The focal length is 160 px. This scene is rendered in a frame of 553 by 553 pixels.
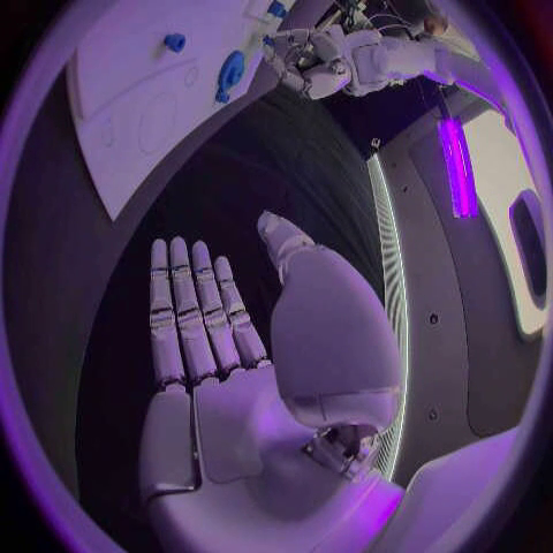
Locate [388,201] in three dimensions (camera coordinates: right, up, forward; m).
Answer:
(1.702, 0.878, 1.813)

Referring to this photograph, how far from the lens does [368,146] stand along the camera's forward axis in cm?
217.7

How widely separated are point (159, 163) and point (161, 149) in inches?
0.75

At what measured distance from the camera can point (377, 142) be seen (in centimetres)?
202.4

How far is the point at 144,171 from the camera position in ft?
0.47

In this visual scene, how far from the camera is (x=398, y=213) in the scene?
1.63 metres

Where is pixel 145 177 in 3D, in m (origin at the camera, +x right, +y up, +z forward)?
(-0.173, 0.106, 0.153)

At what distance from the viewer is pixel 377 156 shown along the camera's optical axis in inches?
85.16

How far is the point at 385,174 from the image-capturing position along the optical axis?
1949 mm

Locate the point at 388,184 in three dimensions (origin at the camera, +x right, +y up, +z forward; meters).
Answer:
(1.793, 1.125, 1.856)

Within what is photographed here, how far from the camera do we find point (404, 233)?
1.50 m

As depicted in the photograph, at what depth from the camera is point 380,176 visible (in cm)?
203.3

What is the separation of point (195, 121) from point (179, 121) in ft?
0.16

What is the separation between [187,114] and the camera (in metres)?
0.16
